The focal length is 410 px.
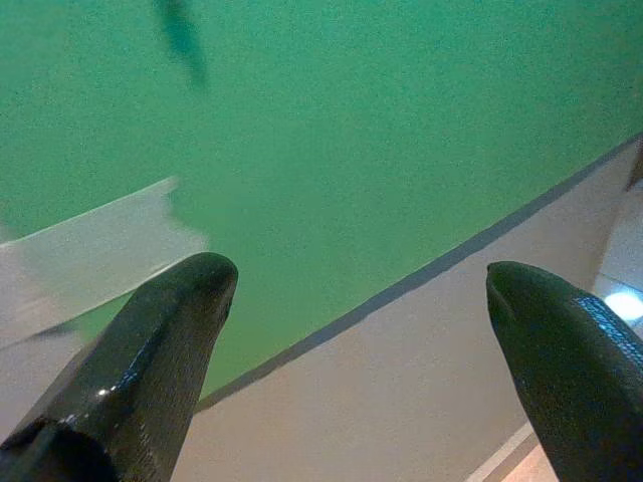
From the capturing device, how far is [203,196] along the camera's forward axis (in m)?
0.201

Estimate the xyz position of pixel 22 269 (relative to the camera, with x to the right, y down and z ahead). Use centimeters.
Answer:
(-12.7, 1.2, 17.1)

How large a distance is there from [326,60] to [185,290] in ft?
0.555

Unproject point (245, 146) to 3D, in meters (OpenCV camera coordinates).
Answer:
(-0.039, -0.048, 0.203)

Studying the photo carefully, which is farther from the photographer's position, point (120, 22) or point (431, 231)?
point (431, 231)

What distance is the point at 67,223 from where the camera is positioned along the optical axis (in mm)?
173

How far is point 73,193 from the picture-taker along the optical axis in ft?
0.557

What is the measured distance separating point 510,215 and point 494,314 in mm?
340

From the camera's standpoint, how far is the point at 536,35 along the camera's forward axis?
293mm

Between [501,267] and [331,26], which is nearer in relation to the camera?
[501,267]

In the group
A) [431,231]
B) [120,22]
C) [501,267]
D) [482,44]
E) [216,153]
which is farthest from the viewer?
[431,231]

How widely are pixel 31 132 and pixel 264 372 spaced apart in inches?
8.24

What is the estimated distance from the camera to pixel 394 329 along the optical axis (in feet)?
1.240

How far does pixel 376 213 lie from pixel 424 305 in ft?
0.497

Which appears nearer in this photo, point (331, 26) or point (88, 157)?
point (88, 157)

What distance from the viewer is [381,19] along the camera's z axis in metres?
0.217

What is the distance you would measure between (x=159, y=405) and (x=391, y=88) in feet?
0.716

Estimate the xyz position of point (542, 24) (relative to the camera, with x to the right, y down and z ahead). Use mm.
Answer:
(157, -157, 292)

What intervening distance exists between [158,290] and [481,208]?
324mm

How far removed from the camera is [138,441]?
0.203 feet

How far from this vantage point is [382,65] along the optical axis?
0.229 m

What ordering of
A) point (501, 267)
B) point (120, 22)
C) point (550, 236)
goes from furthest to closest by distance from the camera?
point (550, 236) → point (120, 22) → point (501, 267)

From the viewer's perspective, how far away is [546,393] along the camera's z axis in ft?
0.254
